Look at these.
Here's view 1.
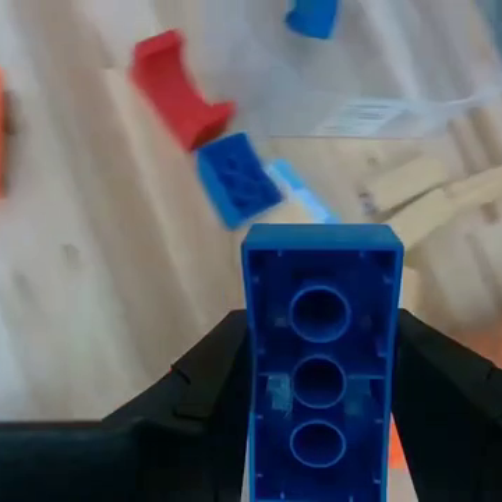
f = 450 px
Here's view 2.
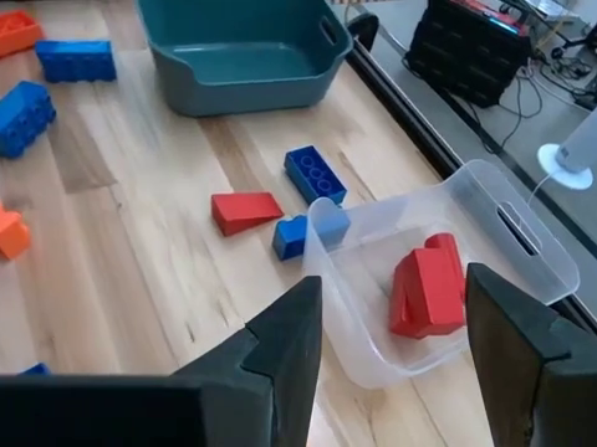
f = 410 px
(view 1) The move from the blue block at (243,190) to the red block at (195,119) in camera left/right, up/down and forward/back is 2.7 cm to the left, 4.0 cm up and 0.7 cm back.
